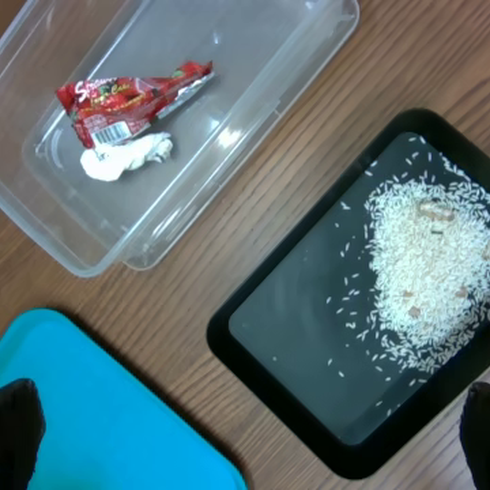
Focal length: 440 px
the black tray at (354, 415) forward distance from tips along the gripper's axis:
9.1 in
vertical error from the tool axis to the black tray, wrist view:
9.5 in down
the black tray offset left or right of the fingertips:
3.8 in to the right
